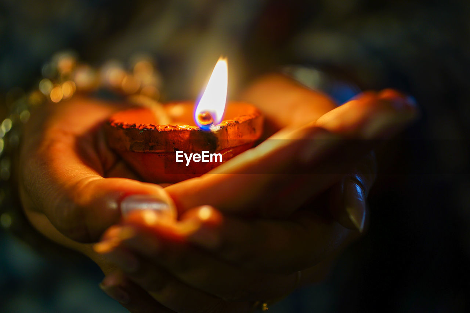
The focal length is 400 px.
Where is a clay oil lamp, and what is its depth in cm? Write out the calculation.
Position in the image: (184, 133)
Edges: (114, 150), (261, 115)
Size in pixels = sqrt((261 - 114)^2 + (150 - 115)^2) = 151 px
Actual size ≈ 6.2 cm
Distance = focal length * actual size / size in pixels = 400 * 6.2 / 151 = 16.4 cm
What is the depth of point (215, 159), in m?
0.164
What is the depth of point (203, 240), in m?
0.126
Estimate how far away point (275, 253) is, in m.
0.140
